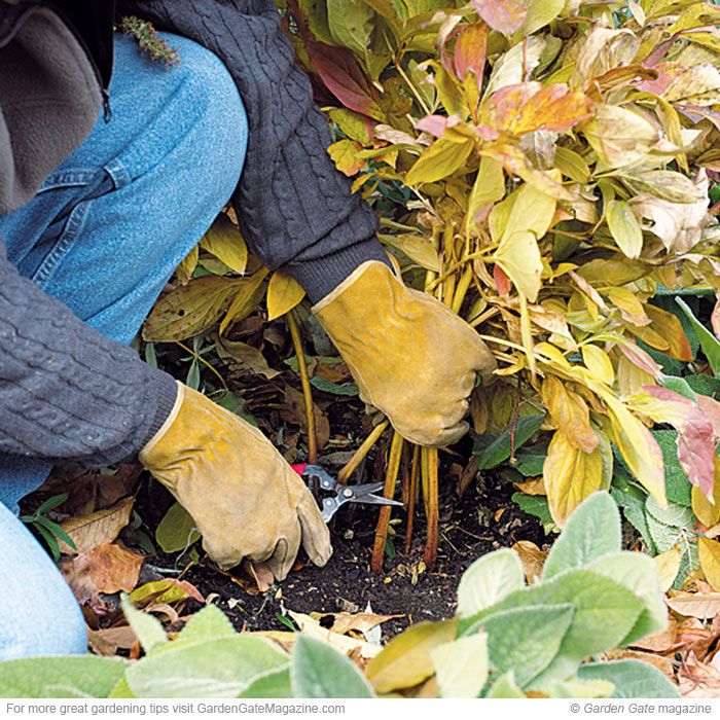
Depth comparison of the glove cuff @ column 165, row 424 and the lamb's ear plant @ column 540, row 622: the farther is the glove cuff.
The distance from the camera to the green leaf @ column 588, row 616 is 3 feet.
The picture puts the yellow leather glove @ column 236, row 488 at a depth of 5 feet.
